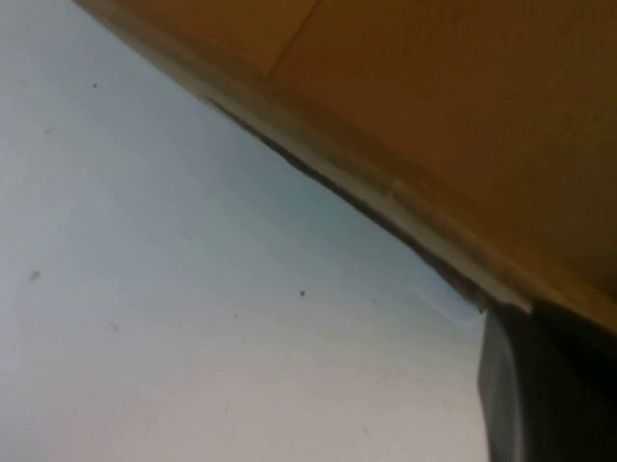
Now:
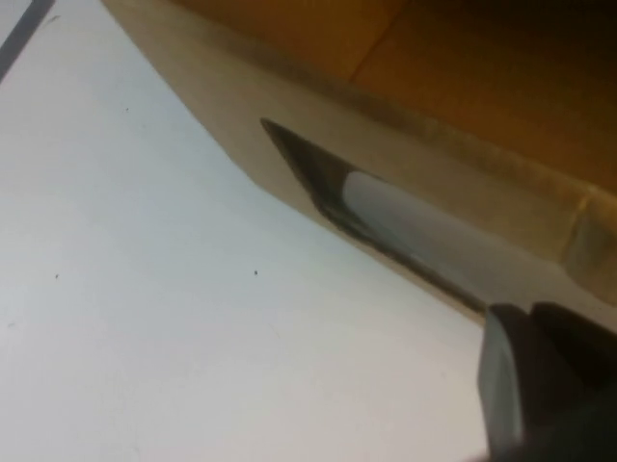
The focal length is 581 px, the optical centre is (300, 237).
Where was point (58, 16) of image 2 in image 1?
out of view
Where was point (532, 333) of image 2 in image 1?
on the gripper
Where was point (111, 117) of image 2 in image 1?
out of view
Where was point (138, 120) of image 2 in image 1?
out of view
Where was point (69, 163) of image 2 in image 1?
out of view
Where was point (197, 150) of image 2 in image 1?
out of view
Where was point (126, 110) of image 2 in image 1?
out of view
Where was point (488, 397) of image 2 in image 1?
on the gripper
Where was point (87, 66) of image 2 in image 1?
out of view
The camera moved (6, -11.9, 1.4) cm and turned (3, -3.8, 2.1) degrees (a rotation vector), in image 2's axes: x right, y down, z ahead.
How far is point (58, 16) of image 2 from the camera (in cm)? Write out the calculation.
In image 1: out of view, so can't triangulate
Depth by eye ≈ 60.4 cm
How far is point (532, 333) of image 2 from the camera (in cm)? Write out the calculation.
In image 1: it moves with the camera, so can't triangulate
Depth by eye ≈ 9.2 cm
